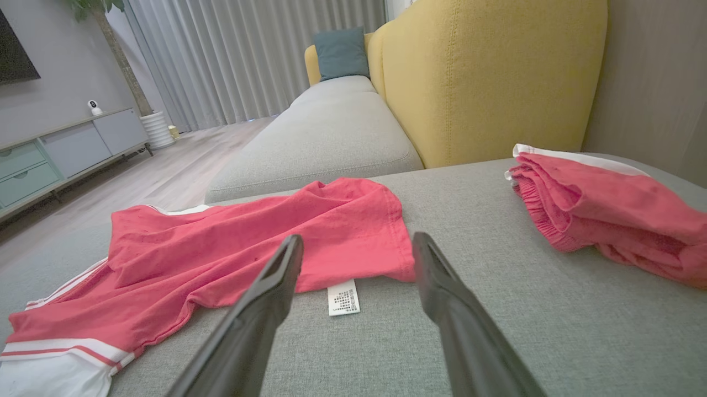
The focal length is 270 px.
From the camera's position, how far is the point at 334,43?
2.441 meters

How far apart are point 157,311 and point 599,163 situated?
46.9 cm

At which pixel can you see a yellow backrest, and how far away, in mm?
(486, 76), 479 mm

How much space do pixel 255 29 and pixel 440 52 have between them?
3.535 metres

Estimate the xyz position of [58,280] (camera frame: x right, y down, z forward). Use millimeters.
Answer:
(-393, 81, 343)

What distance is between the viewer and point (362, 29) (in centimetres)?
248.0

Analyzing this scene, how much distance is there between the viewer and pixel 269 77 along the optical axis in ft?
11.195

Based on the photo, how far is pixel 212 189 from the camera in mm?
665

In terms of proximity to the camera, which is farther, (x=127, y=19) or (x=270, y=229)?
(x=127, y=19)

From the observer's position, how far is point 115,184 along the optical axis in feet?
6.930

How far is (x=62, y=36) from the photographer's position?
2.278 meters

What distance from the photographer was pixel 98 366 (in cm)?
20.2

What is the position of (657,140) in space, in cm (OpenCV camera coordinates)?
(48.9, -12.9, 41.2)

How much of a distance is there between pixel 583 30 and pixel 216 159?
2349mm

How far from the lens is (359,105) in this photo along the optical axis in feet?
3.574

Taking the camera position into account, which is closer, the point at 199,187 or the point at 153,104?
the point at 199,187

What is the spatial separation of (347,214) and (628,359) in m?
0.247

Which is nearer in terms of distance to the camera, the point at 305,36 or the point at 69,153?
the point at 69,153
